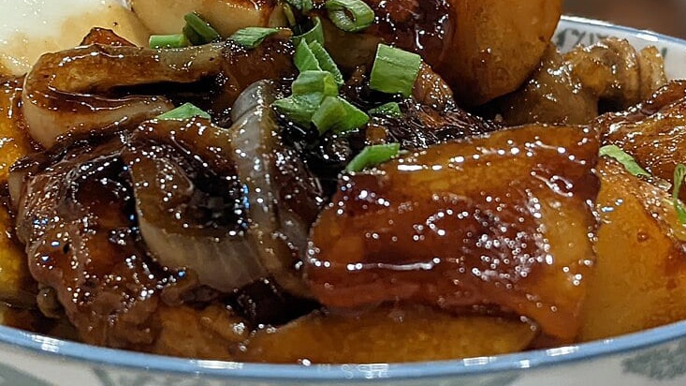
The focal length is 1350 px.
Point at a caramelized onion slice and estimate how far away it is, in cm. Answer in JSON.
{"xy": [274, 186], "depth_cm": 20.5}
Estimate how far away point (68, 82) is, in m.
0.234
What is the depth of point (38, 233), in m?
0.215
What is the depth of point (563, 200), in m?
0.204
